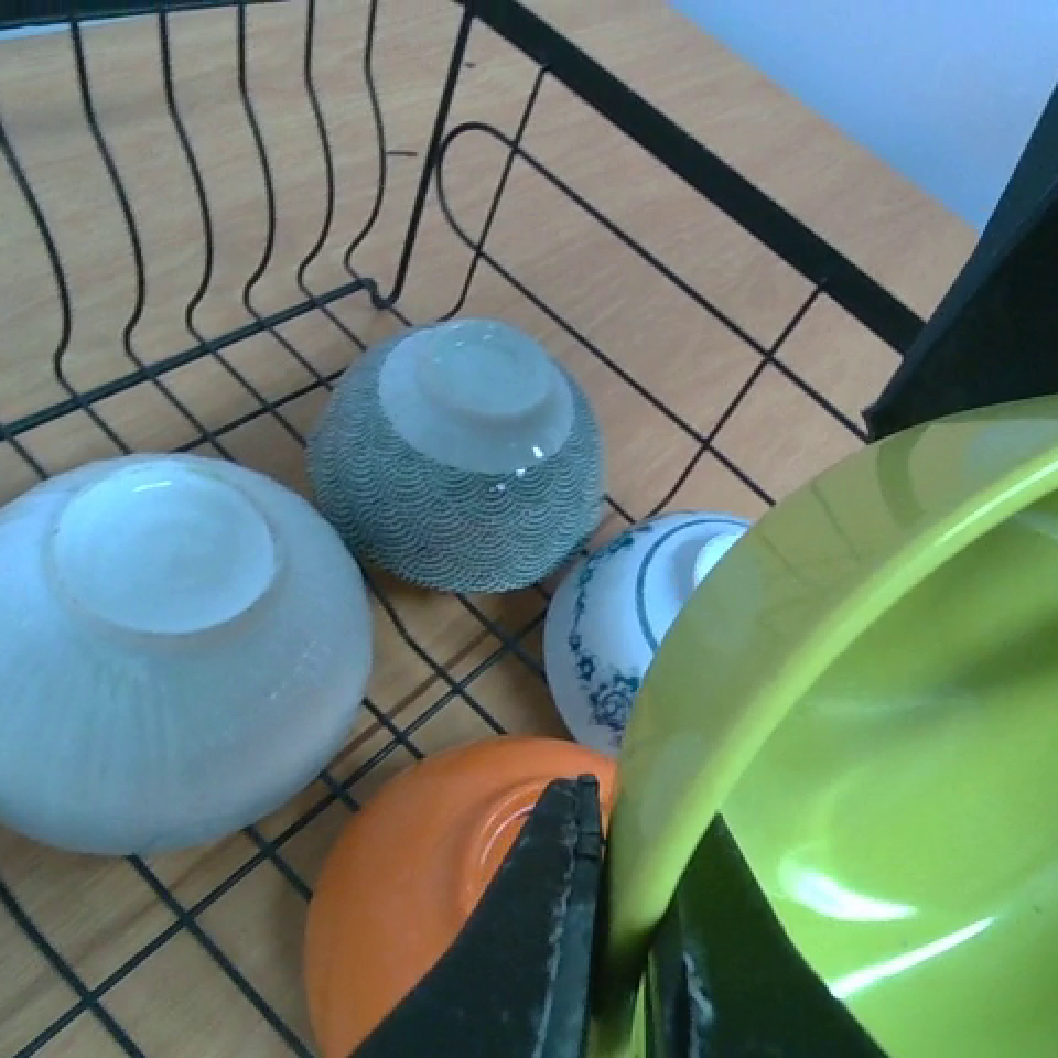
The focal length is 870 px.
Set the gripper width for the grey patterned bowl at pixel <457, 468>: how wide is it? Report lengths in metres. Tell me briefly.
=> Something like 0.107 m.
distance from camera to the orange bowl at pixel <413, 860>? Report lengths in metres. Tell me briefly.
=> Around 0.216 m.
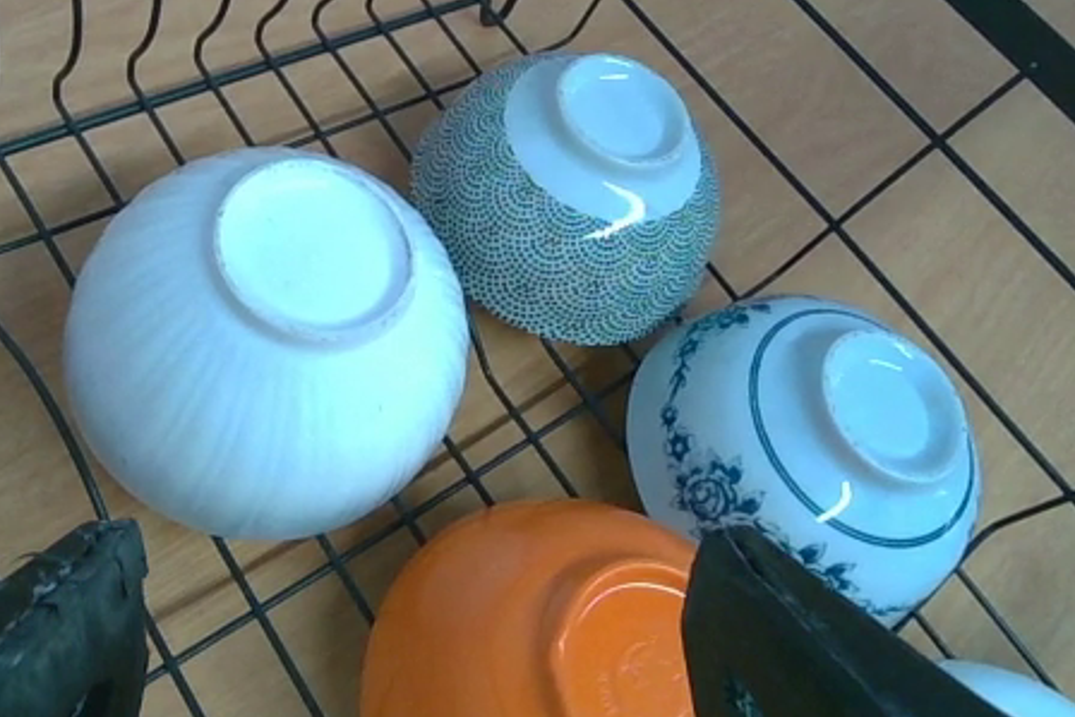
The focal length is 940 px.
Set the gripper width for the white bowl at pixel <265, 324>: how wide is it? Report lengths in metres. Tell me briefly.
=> Something like 0.110 m.
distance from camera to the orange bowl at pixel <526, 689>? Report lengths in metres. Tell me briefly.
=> Around 0.214 m.
